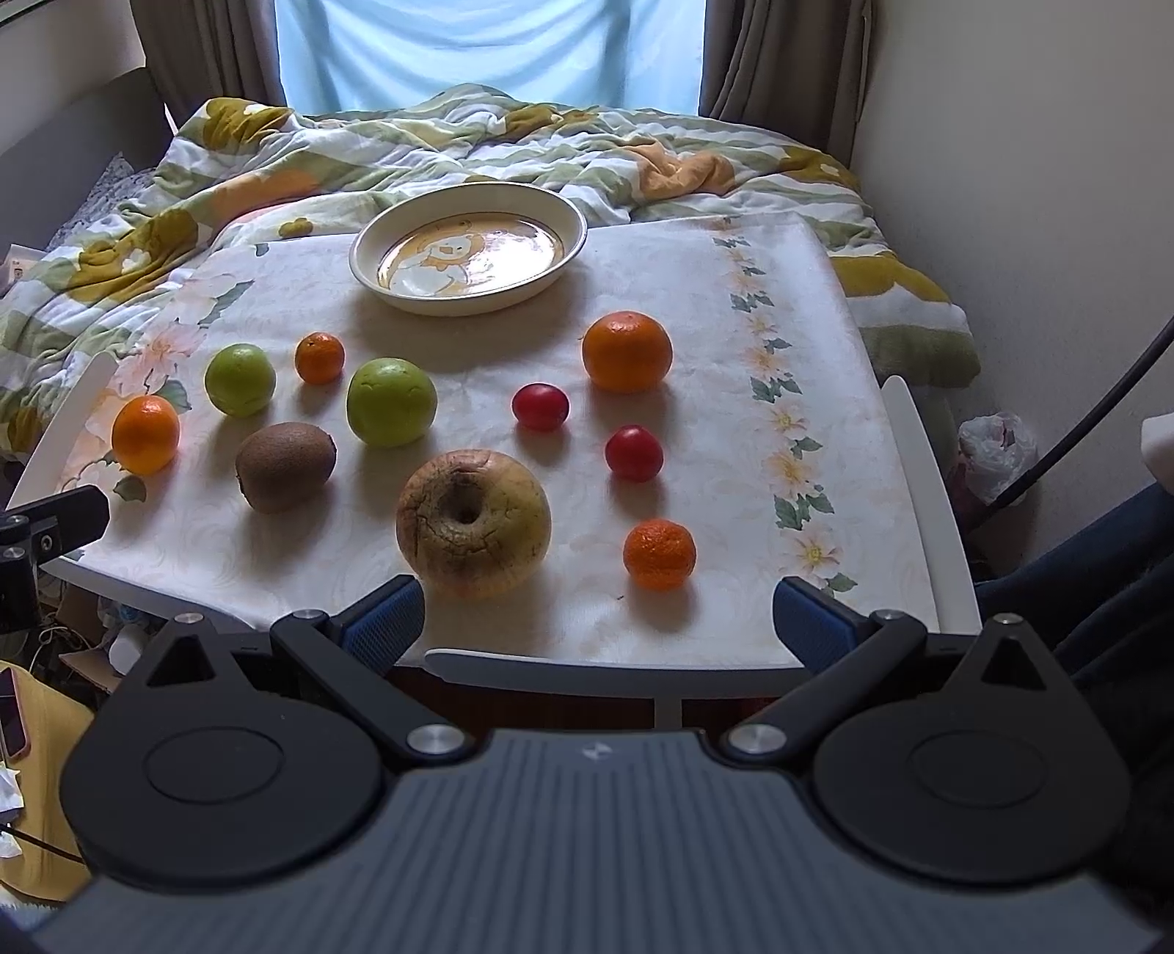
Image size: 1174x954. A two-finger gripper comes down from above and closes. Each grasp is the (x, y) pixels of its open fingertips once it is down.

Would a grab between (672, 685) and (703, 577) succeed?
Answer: No

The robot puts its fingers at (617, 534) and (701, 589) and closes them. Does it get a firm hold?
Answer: Yes

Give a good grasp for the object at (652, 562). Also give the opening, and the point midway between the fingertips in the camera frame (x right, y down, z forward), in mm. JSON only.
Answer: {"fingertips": [[602, 547], [712, 578]], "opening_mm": 58, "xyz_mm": [32, 56, 271]}

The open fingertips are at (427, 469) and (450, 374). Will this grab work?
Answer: No

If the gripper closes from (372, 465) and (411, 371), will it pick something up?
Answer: Yes

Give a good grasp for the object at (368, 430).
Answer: [[337, 438], [453, 394]]

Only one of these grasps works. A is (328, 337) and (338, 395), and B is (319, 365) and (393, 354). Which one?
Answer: A

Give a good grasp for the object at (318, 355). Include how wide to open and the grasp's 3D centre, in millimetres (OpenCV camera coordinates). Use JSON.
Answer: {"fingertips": [[290, 368], [360, 356]], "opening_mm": 56, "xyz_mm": [-192, -63, 354]}

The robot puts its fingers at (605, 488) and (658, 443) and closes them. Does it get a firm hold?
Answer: Yes

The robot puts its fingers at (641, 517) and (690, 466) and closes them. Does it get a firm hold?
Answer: No

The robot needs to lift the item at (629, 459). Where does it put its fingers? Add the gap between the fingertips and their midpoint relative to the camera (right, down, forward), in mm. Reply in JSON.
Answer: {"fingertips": [[591, 445], [677, 481]], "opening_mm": 53, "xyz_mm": [23, 6, 310]}

